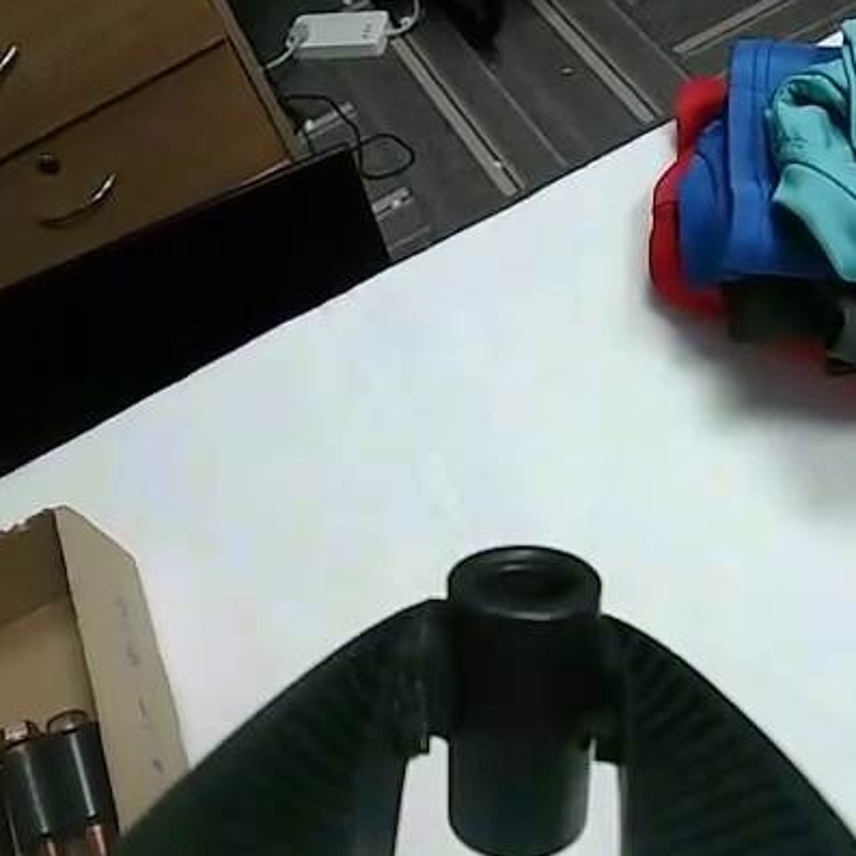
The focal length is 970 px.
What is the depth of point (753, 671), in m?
0.344
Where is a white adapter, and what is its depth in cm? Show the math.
Position in the image: (320, 35)
Edge pixels: (287, 38), (388, 32)
Size in the image = √((388 − 287)² + (38 − 32)²) = 101 px
True size ≈ 18.2 cm
Distance from the camera = focal length × true size ÷ size in the image = 970 × 18.2 ÷ 101 = 174.8 cm
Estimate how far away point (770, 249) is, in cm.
35.0
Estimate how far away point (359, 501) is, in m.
0.408
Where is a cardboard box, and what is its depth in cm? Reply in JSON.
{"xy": [31, 628], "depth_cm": 40.7}
